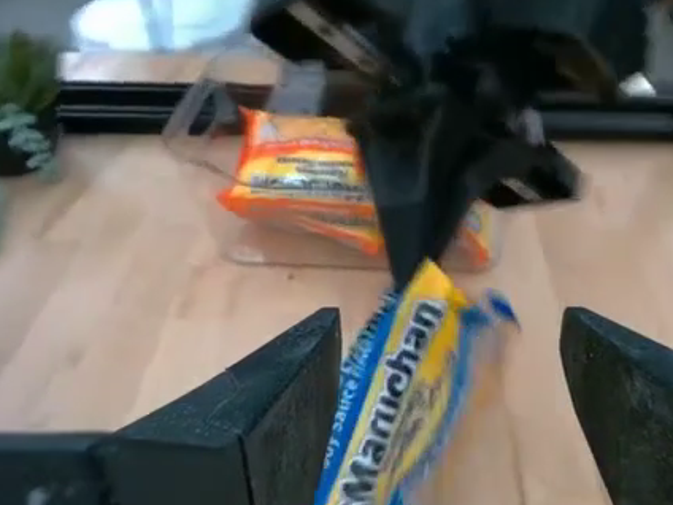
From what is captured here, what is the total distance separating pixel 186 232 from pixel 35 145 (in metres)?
0.158

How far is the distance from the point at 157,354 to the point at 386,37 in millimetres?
258

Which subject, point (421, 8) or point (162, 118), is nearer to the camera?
point (421, 8)

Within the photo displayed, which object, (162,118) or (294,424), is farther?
(162,118)

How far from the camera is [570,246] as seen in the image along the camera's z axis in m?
0.399

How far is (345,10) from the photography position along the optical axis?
0.190m

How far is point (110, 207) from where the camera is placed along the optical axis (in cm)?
47.3

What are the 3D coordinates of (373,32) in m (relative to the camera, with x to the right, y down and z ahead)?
(0.015, -0.087, 0.202)

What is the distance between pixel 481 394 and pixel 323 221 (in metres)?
0.167

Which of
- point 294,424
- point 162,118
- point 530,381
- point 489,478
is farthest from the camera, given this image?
point 162,118

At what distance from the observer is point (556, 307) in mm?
358

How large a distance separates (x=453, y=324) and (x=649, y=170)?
37.7 cm

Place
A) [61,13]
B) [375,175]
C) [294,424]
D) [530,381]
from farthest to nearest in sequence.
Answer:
[61,13] > [530,381] > [375,175] > [294,424]

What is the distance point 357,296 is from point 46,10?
3.361 metres

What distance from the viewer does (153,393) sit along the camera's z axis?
34.1cm

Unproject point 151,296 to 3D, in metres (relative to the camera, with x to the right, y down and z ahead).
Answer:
(-0.133, 0.032, 0.397)

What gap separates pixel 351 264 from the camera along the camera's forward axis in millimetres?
398

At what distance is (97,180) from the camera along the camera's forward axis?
1.648 ft

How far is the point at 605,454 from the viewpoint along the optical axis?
0.270 feet

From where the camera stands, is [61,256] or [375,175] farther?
[61,256]

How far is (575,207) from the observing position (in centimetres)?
43.2

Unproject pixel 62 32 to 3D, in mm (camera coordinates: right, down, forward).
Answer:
(-1385, -1128, 2818)

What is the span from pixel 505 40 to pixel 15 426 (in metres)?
0.347
